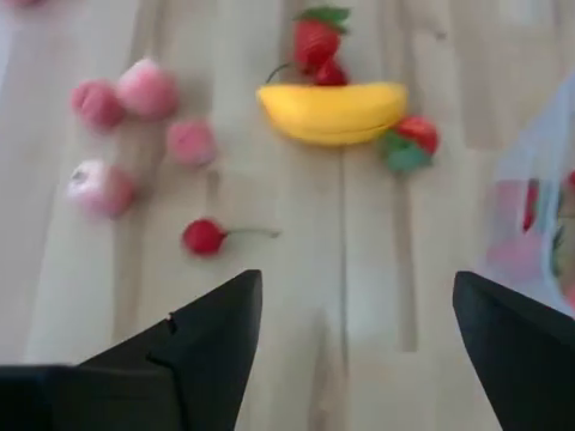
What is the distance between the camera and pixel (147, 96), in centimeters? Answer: 23.9 centimeters
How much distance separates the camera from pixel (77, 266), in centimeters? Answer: 23.4 centimeters
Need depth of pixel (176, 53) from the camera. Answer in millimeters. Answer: 276 millimeters
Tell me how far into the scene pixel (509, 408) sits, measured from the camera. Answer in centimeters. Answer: 7.6 centimeters
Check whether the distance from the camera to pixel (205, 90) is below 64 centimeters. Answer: Yes
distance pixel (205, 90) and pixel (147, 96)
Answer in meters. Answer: 0.043 meters
